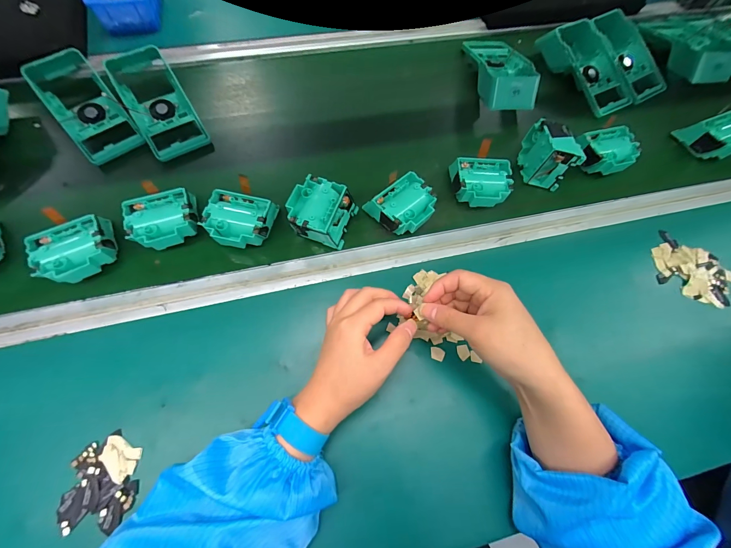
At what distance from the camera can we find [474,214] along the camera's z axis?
0.453 meters

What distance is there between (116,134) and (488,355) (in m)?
0.585

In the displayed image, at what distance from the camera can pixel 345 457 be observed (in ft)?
1.107

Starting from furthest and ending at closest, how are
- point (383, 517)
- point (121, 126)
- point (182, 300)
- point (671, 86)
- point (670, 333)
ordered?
point (671, 86) → point (121, 126) → point (670, 333) → point (182, 300) → point (383, 517)

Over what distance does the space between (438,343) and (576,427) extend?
0.492 feet

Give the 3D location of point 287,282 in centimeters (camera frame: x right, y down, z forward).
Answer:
(-9.8, 1.1, 39.4)

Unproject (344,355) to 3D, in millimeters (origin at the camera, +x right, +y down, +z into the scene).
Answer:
(-19, 74, 285)

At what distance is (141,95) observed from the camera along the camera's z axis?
0.525 m

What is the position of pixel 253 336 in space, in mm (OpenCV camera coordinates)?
(-132, 74, 370)

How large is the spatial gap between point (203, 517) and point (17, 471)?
30.5 centimetres

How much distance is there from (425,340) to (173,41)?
77.8 centimetres

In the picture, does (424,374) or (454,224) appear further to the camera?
(454,224)

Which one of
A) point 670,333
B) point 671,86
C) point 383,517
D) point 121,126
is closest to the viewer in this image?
point 383,517

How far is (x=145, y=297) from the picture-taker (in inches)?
14.88

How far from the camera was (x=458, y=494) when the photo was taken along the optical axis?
331 mm

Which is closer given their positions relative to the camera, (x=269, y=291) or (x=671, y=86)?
(x=269, y=291)

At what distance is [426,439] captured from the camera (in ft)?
1.143

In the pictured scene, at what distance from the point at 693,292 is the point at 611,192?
17.1cm

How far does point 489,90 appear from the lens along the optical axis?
0.499 m

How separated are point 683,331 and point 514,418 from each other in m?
0.281

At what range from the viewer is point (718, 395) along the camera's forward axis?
0.396 m

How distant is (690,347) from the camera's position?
0.413 meters

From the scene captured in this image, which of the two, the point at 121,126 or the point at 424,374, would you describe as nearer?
the point at 424,374
